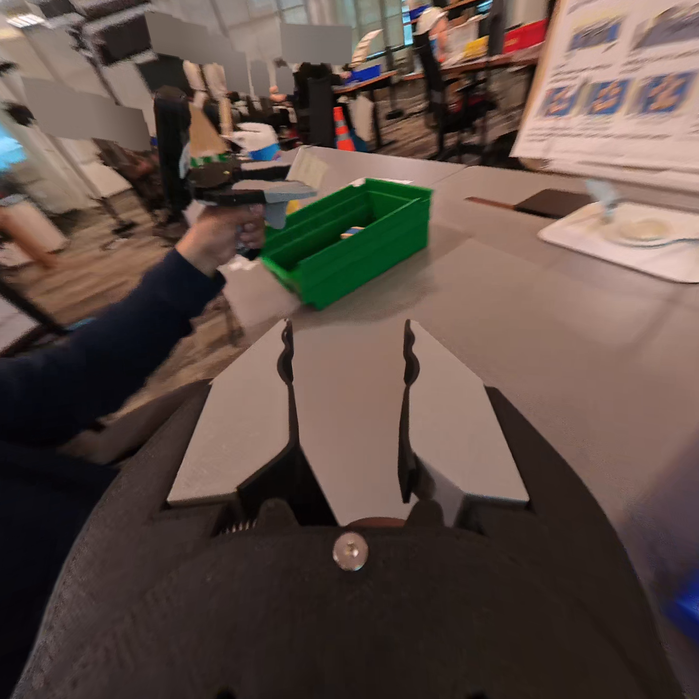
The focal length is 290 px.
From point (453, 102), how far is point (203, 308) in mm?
3099

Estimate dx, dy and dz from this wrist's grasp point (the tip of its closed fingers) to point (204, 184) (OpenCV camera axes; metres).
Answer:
(-0.175, -0.185, 0.202)

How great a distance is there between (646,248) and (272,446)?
23.27 inches

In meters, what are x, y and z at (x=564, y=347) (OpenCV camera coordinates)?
(0.253, -0.002, 0.346)

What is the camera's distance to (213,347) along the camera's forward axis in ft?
6.07

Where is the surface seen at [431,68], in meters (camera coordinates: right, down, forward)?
(0.650, -2.227, 2.322)

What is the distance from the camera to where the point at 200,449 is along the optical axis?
2.81 inches

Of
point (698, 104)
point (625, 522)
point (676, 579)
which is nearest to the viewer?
point (676, 579)

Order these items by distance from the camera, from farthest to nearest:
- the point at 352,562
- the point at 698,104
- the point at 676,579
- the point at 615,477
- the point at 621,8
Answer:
the point at 621,8 > the point at 698,104 > the point at 615,477 > the point at 676,579 > the point at 352,562

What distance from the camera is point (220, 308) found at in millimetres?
2173

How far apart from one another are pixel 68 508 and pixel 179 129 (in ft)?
1.38

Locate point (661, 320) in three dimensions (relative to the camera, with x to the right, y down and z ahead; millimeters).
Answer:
(360, -33, 338)

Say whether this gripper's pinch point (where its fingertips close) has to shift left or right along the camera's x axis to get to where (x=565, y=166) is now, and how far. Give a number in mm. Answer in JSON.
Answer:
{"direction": "right", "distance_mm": 290}

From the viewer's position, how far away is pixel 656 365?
304 millimetres

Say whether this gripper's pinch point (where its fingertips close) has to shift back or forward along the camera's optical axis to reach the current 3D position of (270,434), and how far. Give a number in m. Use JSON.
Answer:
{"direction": "back", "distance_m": 0.077}

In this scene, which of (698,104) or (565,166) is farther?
(565,166)

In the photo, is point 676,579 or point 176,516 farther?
point 676,579

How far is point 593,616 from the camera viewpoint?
4.6 centimetres

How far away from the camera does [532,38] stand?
7.046 ft

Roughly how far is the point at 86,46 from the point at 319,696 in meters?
1.89

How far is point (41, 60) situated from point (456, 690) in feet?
25.27

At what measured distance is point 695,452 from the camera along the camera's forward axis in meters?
0.24

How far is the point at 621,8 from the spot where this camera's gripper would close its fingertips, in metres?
0.50

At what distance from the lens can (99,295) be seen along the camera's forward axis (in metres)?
2.95

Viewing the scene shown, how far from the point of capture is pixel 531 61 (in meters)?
1.88

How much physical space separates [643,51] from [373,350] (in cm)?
43.9

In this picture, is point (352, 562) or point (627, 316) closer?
point (352, 562)
